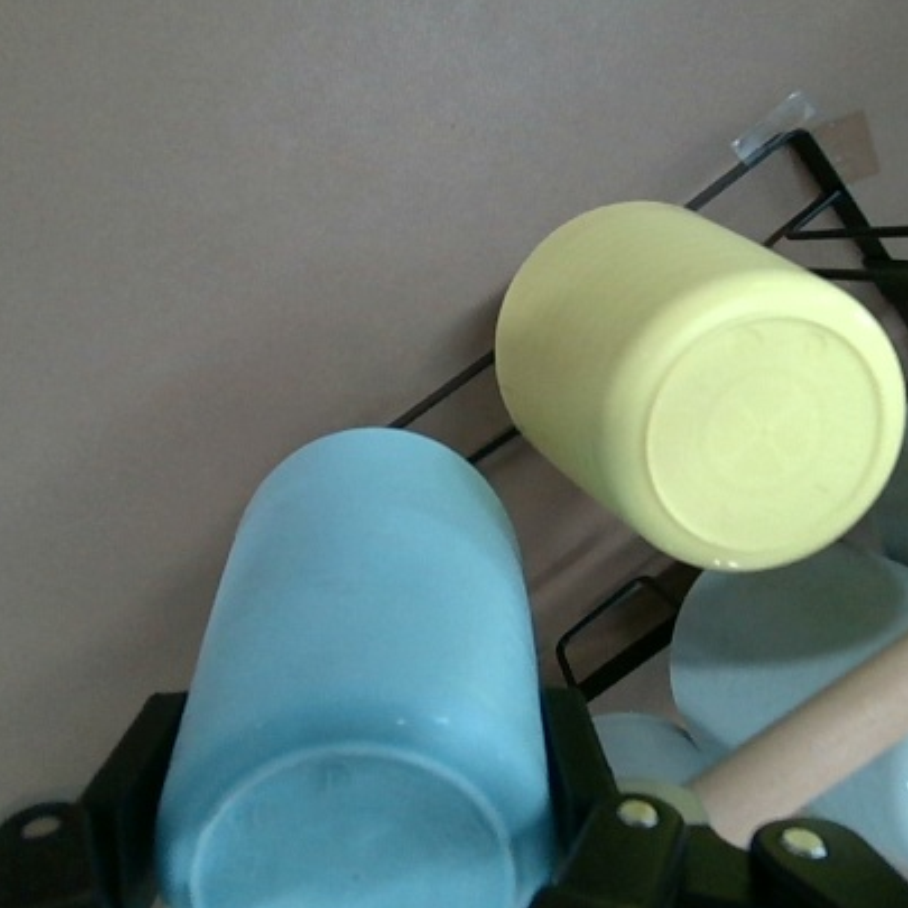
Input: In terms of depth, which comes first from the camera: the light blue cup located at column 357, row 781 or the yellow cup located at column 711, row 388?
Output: The light blue cup
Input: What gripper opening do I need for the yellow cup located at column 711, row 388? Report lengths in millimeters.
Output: 57 millimeters
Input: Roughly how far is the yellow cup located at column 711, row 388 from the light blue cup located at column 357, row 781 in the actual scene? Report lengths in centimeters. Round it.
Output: 9 centimeters
